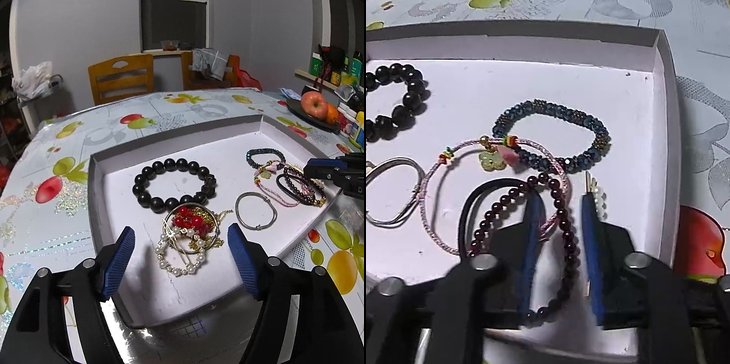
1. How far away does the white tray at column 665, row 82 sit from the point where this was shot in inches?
~6.3 inches
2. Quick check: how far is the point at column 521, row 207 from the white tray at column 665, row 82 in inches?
~4.2 inches
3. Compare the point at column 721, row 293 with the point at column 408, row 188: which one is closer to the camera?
the point at column 721, row 293
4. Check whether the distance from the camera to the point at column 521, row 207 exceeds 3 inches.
yes
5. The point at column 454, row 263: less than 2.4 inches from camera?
no
